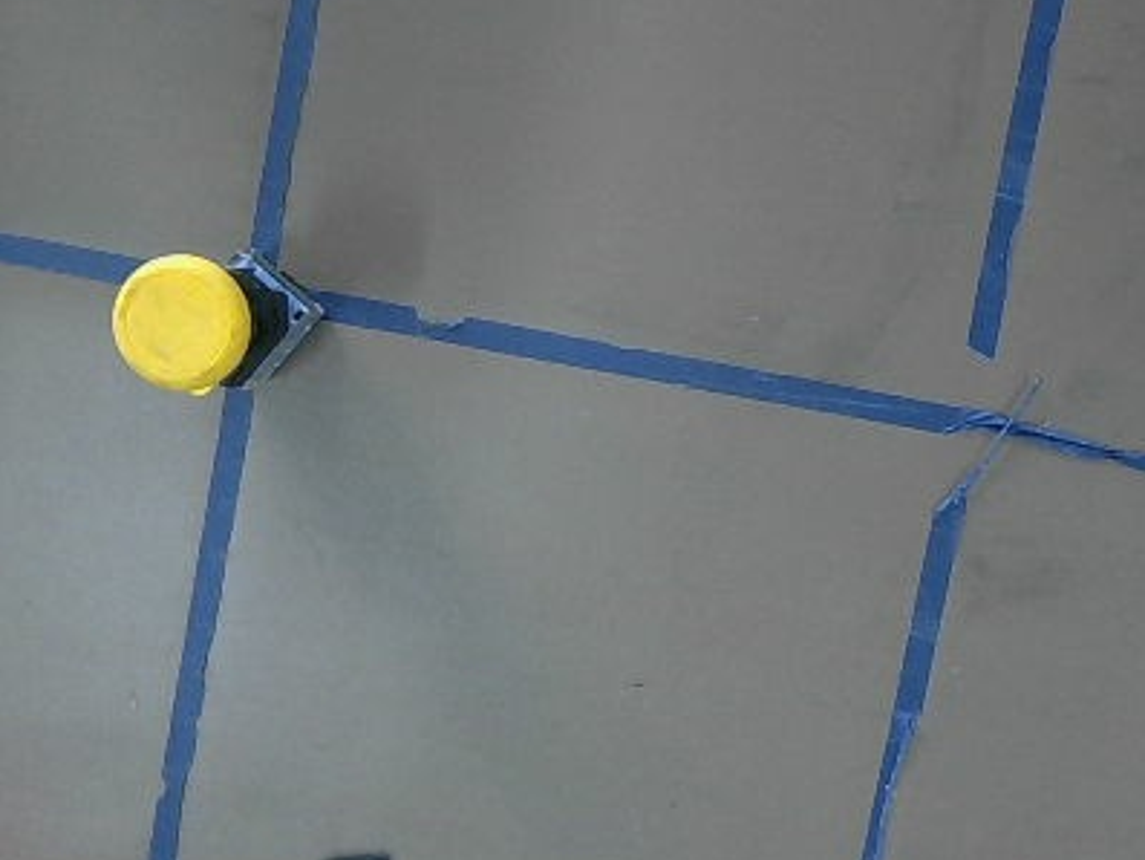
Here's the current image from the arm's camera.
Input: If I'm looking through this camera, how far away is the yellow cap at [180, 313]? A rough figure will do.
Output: Maybe 37cm.
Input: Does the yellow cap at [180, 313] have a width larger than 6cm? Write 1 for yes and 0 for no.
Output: 0
